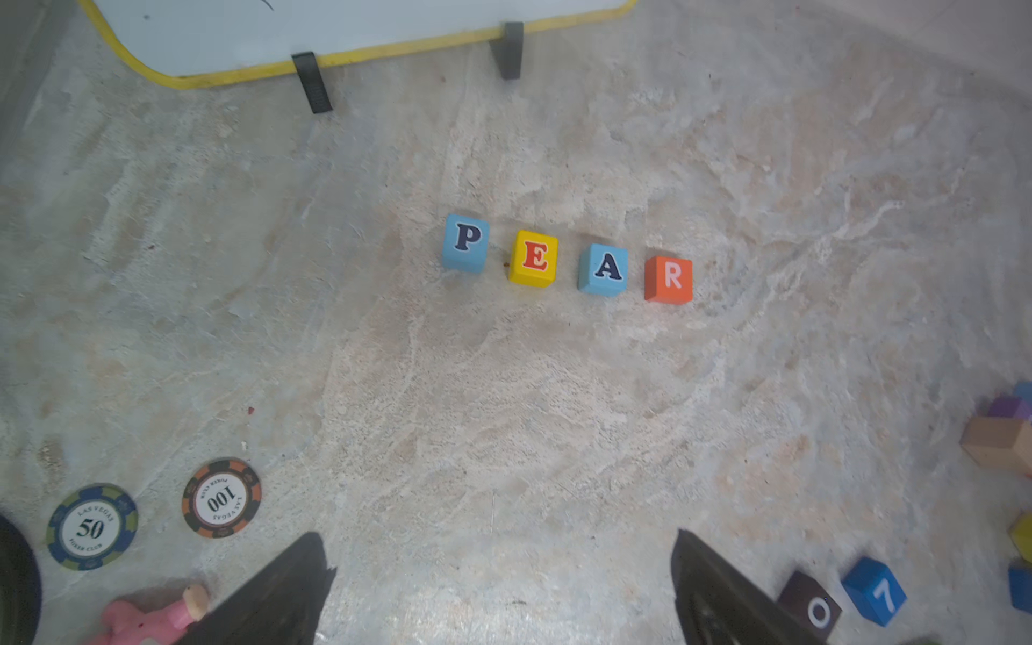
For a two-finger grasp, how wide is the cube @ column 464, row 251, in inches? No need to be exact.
1

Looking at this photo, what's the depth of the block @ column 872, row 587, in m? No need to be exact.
0.26

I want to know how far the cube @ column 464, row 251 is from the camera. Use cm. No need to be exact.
23

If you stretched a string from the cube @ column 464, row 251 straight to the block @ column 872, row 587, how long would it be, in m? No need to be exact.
0.36

